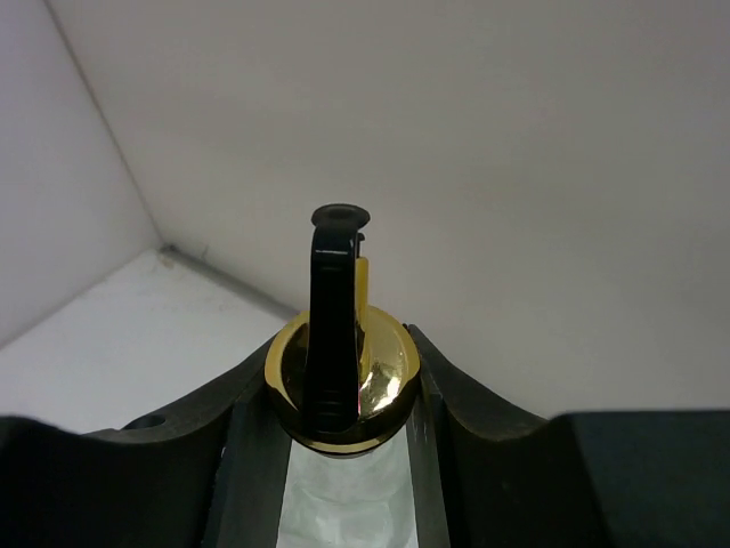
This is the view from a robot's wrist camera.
Query: The spot at pixel x=638, y=42 closer than 20 inches to the lens?
Result: Yep
Query: the spot at pixel x=538, y=153 further than 6.3 inches from cam
Result: Yep
Query: Where along the depth axis is the spot at pixel x=185, y=289, counting from the camera?
Result: 26.8 inches
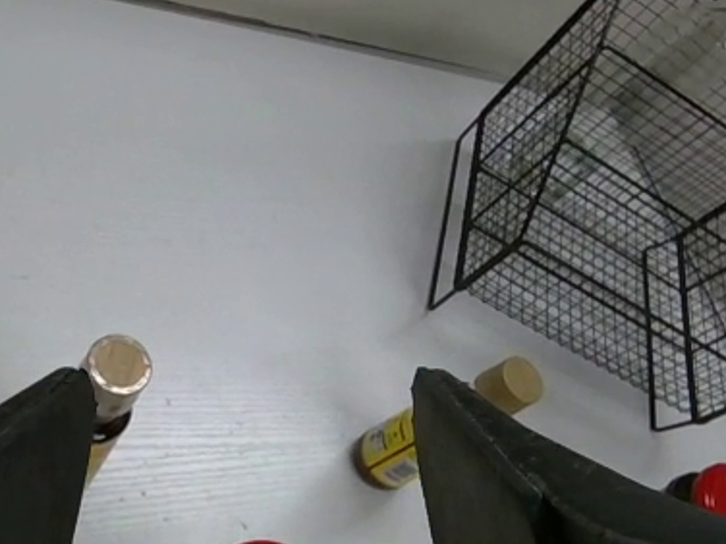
Query: The spot at pixel x=47, y=68 closer than 9 inches to the lens?
Result: Nope
Query: the spot at pixel x=288, y=346 further than 9 inches from cam
Result: Yep
Query: Where along the depth axis is the spot at pixel x=423, y=263, counting from the camera?
Result: 25.7 inches
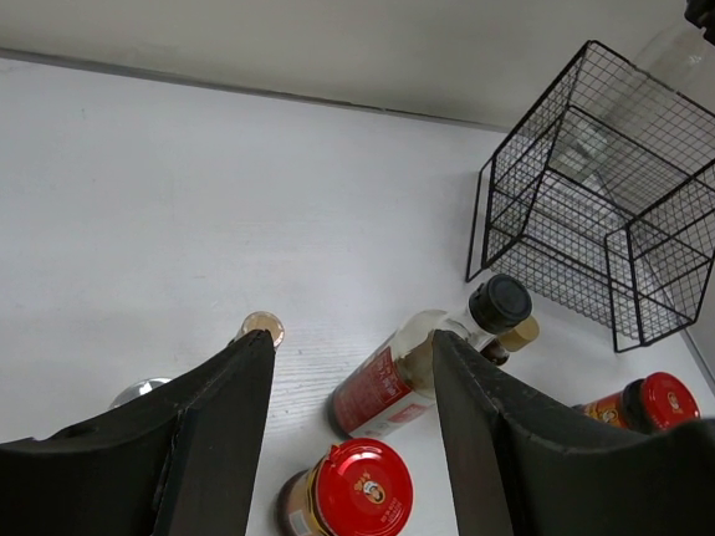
Query: The spot at pixel x=194, y=47 closer than 54 inches to the lens?
Result: Yep
Query: the spot at pixel x=26, y=363 further than 20 inches from cam
Result: Nope
Query: Where along the depth axis is the spot at pixel x=177, y=336, counting from the camera?
Result: 17.4 inches
